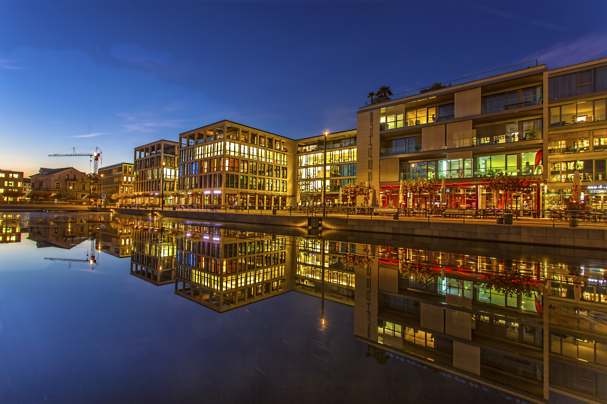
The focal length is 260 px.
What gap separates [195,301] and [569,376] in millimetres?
5609

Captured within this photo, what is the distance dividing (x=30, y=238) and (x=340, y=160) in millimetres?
50240

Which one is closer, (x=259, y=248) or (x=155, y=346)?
(x=155, y=346)

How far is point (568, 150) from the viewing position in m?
28.4

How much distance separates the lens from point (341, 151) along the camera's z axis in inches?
2258

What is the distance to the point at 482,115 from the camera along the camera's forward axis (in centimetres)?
2773

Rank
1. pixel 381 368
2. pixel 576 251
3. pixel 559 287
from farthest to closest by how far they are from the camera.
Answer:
pixel 576 251 → pixel 559 287 → pixel 381 368

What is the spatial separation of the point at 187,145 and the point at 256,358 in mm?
70995

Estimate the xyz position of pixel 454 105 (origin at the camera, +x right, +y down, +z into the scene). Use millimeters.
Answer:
(17762, -11379, 30469)

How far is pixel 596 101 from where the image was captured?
26922 mm

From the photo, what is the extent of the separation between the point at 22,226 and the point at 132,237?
546 inches

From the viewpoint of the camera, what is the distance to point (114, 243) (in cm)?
1281

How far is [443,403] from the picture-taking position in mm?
2383

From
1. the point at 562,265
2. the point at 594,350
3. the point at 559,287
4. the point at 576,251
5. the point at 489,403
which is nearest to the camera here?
the point at 489,403

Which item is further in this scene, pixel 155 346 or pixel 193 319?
pixel 193 319

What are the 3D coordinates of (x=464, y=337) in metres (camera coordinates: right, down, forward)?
(2.31, 1.95, 3.72)

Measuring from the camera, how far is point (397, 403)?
7.70ft

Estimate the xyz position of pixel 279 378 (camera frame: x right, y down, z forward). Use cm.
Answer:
(-25, 184, 269)

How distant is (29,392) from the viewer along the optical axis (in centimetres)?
234

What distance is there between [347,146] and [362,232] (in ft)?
128

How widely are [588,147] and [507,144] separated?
9387mm

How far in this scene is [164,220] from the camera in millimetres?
32594

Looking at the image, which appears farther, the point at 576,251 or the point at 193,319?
the point at 576,251
